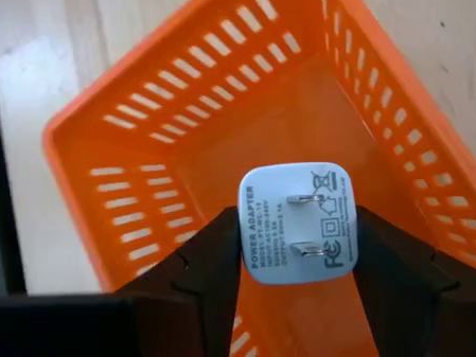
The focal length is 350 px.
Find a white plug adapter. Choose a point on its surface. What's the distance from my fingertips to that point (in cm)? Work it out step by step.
Where the fingertips would meet: pixel (299, 222), depth ~ 10.9 cm
White plug adapter: pixel (298, 227), depth ~ 9.4 cm
Forward = object depth - fingertip depth = 9.4 - 10.9 = -1.5 cm
Right of the fingertips ~ -0.2 cm
Down from the fingertips ~ -0.1 cm
Total distance = sqrt(forward**2 + right**2 + down**2) = sqrt((-1.5)**2 + (-0.2)**2 + (-0.1)**2) = 1.5 cm
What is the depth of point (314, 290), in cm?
14.7
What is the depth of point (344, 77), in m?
0.14
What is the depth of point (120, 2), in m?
0.19
